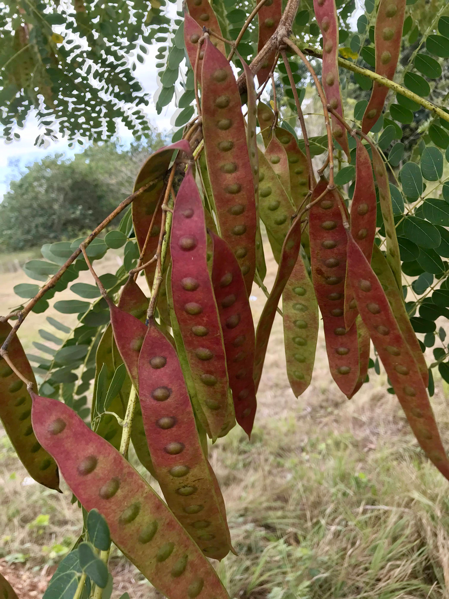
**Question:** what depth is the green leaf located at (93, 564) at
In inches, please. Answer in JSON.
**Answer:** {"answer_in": 12.9}

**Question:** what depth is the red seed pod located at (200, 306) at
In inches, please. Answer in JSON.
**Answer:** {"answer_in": 14.5}

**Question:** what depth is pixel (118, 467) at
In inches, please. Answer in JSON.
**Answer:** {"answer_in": 13.8}

